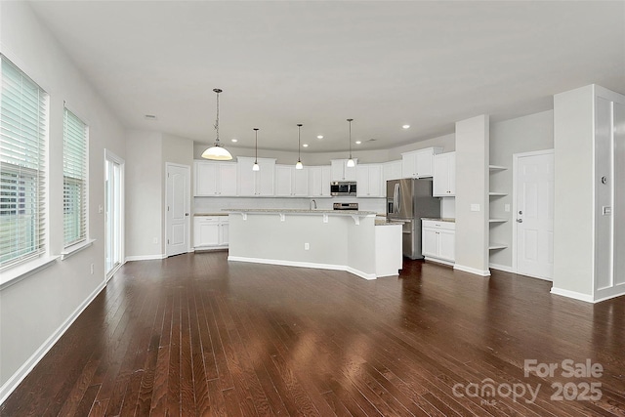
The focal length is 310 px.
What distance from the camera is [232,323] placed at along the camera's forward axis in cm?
312

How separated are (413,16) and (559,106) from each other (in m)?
3.09

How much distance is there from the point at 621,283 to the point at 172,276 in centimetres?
658

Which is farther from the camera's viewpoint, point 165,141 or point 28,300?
point 165,141

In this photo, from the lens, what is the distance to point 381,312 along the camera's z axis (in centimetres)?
346

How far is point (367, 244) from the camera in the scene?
4.92 metres

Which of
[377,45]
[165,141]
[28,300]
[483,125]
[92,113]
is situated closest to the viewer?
[28,300]

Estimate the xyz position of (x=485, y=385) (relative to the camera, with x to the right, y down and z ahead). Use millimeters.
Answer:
(1185, 1209, 2096)

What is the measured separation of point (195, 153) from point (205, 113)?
2.90 m

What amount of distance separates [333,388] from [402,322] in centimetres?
138

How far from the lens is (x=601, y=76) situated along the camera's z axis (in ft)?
12.0

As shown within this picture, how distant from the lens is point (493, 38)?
281 cm

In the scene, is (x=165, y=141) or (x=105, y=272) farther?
(x=165, y=141)

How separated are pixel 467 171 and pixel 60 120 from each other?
19.0 ft

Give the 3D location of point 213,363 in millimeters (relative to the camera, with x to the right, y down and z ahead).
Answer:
(-757, 1186, 2342)

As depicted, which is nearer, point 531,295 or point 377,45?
point 377,45

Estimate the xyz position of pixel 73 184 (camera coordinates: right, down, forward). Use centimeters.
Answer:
(-270, -28, 346)

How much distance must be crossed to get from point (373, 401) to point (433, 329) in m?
1.35

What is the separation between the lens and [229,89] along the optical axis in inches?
160

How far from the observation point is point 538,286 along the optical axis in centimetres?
456

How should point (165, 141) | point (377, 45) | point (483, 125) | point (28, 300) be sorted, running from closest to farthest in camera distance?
point (28, 300), point (377, 45), point (483, 125), point (165, 141)

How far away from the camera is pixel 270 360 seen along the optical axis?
2395 millimetres

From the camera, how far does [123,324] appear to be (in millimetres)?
3084
